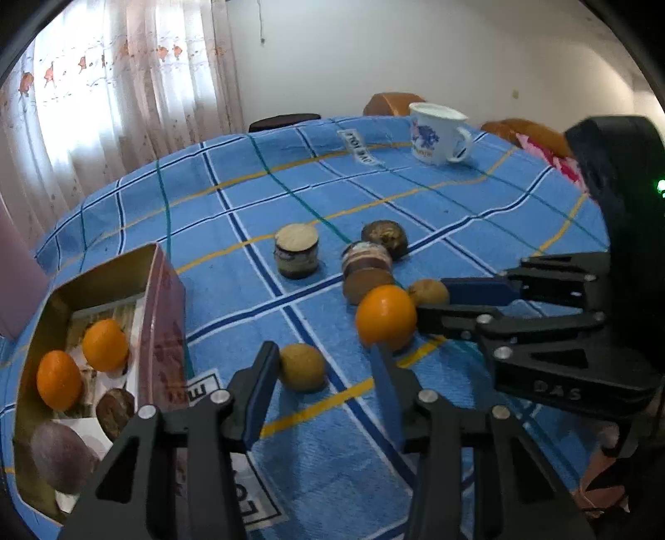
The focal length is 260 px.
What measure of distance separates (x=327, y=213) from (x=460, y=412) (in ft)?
0.72

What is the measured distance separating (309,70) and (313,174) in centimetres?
226.9

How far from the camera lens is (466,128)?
1.275 ft

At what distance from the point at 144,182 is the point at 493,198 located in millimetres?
501

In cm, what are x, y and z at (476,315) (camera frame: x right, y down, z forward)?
(7.6, 1.6, 11.1)

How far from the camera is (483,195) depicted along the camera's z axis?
0.28 meters

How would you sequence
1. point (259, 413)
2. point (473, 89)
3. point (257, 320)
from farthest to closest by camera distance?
point (473, 89)
point (257, 320)
point (259, 413)

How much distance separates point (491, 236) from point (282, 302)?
20.8cm

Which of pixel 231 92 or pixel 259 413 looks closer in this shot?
pixel 259 413

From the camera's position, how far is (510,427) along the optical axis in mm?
54

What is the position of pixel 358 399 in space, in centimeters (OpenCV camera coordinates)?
(1.8, 6.0, 12.3)

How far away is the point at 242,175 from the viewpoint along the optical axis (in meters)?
0.33

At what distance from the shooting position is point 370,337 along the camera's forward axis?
0.13 m

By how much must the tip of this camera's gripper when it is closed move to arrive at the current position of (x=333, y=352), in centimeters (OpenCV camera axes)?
(0.5, 0.5, 1.4)

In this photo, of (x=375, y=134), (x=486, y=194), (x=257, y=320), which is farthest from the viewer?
(x=375, y=134)

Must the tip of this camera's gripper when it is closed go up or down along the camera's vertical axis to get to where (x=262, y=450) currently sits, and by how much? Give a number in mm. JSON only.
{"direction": "down", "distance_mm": 48}

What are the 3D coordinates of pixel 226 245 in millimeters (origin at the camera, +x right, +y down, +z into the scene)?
(-93, -36, 224)

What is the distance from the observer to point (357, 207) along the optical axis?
25.8cm

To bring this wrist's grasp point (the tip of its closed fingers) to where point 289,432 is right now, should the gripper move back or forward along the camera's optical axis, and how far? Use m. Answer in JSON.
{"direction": "back", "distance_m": 0.019}

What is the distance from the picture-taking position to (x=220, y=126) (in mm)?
1626

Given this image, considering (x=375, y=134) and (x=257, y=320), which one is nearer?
(x=257, y=320)

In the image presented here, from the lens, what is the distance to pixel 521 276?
0.12 metres

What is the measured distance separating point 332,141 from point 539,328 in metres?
0.39

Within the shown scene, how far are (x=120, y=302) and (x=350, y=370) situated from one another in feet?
0.68

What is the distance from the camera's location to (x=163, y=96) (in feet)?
3.12

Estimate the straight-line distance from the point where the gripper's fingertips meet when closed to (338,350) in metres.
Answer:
0.02
